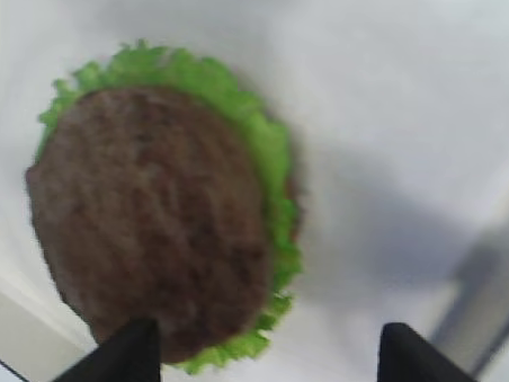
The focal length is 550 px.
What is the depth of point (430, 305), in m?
0.182
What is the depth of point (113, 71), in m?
0.186
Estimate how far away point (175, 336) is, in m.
0.162
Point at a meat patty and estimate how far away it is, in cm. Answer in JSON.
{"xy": [146, 197], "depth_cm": 15.3}
